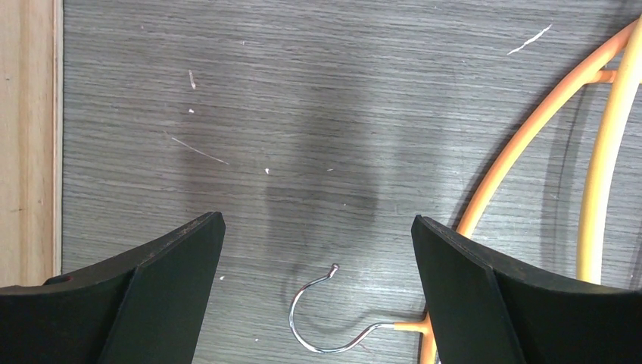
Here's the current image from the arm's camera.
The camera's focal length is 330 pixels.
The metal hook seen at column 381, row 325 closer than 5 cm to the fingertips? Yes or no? no
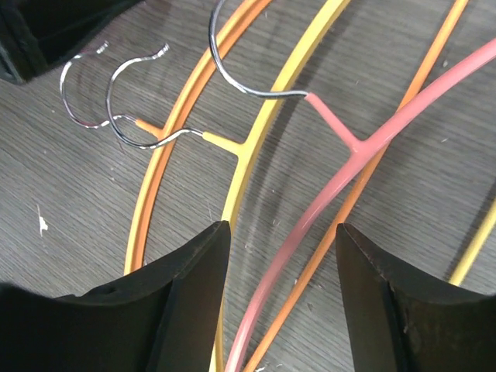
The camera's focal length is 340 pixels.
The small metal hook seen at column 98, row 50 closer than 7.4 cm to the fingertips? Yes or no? no
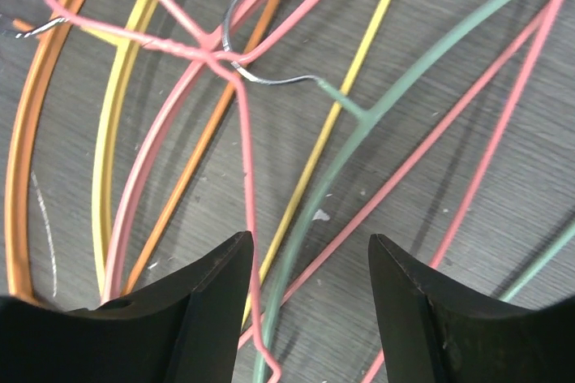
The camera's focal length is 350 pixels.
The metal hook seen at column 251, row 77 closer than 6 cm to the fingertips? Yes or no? no
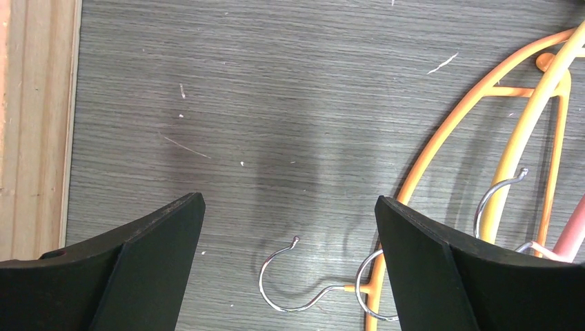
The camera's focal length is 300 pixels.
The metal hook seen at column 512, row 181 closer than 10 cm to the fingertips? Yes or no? no
